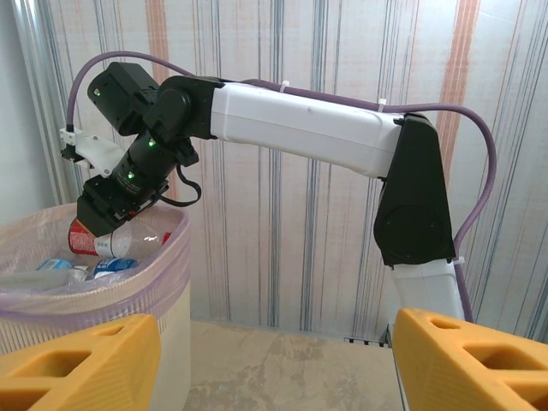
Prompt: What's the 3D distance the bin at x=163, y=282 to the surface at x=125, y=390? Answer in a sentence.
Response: In the real scene, the bin at x=163, y=282 and the surface at x=125, y=390 are separated by 31.9 cm, point to point.

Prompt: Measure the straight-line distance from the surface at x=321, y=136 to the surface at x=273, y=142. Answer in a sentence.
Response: distance from the surface at x=321, y=136 to the surface at x=273, y=142 is roughly 4.6 cm

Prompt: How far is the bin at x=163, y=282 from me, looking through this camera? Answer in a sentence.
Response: From the viewpoint of this photo, the bin at x=163, y=282 is 37.8 cm away.

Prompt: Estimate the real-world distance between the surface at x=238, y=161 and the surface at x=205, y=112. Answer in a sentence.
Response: The surface at x=238, y=161 and the surface at x=205, y=112 sit about 33.4 cm from each other.

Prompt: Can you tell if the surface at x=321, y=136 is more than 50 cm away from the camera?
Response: No

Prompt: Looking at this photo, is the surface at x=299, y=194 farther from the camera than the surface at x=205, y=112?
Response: Yes

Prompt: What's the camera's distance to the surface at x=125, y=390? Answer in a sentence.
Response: From the viewpoint of this photo, the surface at x=125, y=390 is 7.6 cm away.

